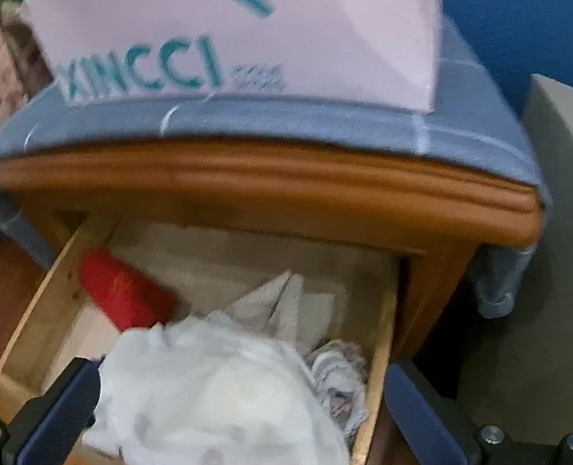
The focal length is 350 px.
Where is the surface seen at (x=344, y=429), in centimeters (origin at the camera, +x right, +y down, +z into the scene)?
(4.8, 14.6, 22.9)

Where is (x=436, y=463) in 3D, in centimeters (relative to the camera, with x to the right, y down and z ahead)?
(4.2, 5.9, 7.1)

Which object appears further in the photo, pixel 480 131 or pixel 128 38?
pixel 128 38

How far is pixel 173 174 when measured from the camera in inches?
7.09

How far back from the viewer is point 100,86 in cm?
23.3

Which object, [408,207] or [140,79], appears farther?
[140,79]

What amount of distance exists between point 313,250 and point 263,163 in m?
0.245

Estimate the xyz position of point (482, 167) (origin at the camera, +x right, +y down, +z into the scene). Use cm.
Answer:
(9.2, -3.1, 14.1)

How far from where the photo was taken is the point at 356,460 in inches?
7.85

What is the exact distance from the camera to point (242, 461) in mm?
168

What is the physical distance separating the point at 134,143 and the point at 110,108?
0.060 m

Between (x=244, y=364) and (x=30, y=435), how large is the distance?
7.81 inches

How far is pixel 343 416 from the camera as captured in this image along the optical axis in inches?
9.24

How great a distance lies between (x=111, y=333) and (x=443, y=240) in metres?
0.356

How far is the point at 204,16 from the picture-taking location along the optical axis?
0.167 meters

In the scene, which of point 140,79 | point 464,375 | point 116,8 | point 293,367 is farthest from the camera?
point 464,375

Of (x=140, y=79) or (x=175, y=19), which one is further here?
(x=140, y=79)

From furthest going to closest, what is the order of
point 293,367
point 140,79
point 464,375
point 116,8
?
point 464,375, point 293,367, point 140,79, point 116,8

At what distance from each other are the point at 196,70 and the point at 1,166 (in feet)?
0.636

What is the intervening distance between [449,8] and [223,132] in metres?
0.457

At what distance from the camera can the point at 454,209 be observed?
0.147 metres

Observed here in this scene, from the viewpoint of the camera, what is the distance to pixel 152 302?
0.338 m

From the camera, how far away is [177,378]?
0.218 meters
